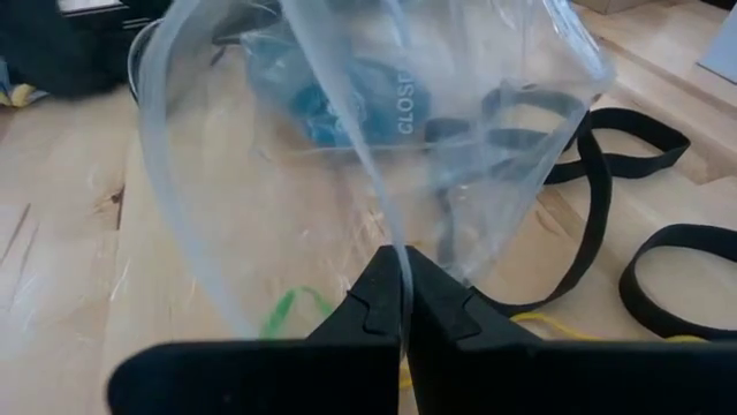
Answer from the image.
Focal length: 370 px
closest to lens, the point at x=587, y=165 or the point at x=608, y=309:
point at x=608, y=309
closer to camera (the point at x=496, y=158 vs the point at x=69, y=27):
point at x=496, y=158
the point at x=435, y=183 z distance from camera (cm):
20.6
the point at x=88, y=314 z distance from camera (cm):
16.8
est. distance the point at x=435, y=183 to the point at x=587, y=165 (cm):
8.4
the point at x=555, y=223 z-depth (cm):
19.2
